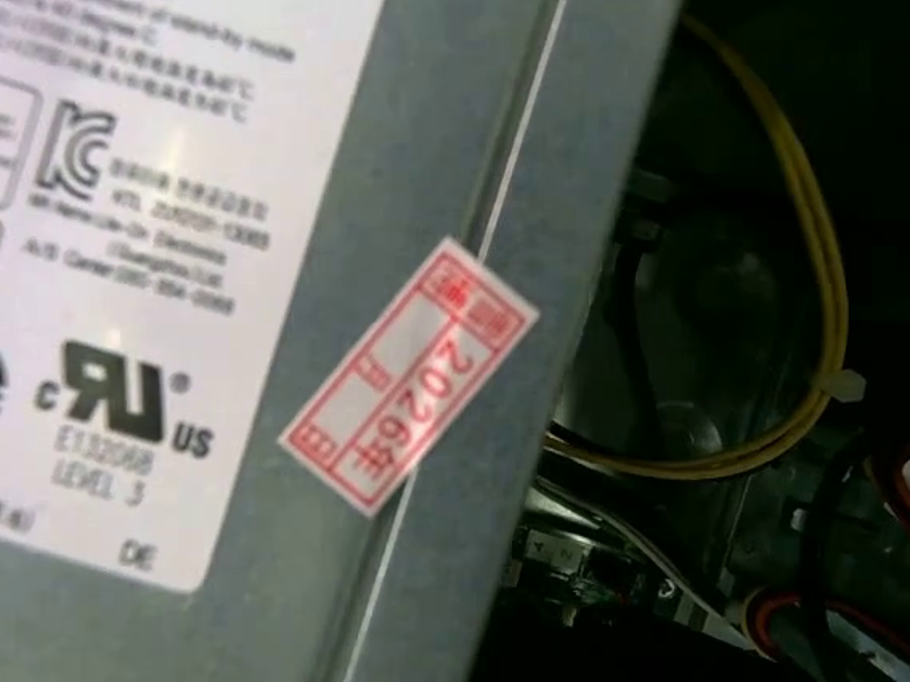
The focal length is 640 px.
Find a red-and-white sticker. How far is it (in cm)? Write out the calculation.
Position in the image: (410, 379)
Endpoints: (323, 481), (494, 274)
Span in the image = sqrt((494 - 323)**2 + (481 - 274)**2) = 268 px
Actual span ~ 1.5 cm
Depth = focal length * actual span / span in the image = 640 * 1.5 / 268 = 3.6 cm
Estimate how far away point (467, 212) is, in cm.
3.6
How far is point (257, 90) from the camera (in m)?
0.04
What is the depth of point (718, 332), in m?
0.19
